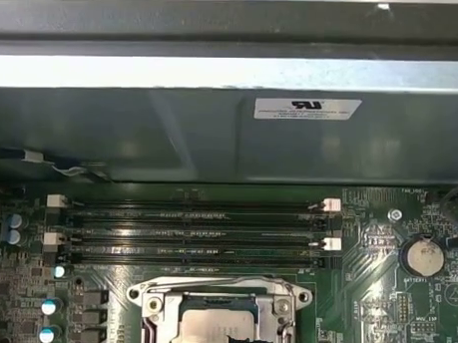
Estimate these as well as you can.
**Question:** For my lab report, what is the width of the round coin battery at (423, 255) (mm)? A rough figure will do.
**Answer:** 24

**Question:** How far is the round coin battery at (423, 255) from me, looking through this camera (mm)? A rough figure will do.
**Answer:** 217

